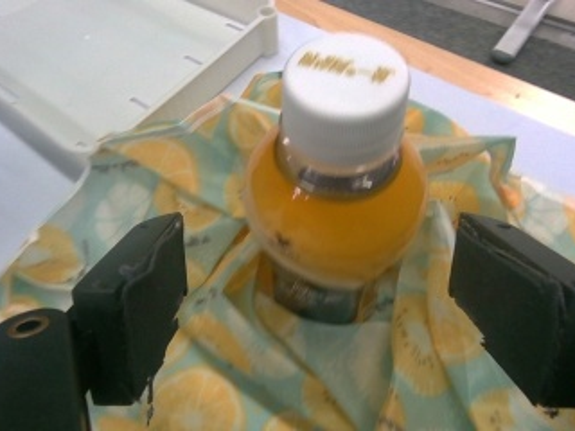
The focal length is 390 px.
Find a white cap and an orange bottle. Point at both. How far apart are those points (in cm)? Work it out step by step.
White cap: at (345, 74), depth: about 8.9 cm
Orange bottle: at (335, 191), depth: about 10.7 cm
Gap in the image plane: about 2.6 cm
Depth gap = 10.7 - 8.9 = 1.8 cm
Distance = sqrt(gap in the image plane^2 + depth gap^2) = sqrt(2.6^2 + 1.8^2) = 3.2 cm
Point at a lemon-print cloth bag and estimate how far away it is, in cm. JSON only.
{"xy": [265, 370], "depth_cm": 17.5}
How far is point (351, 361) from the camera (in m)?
0.176
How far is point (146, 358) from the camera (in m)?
0.073
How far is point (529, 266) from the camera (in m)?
0.073
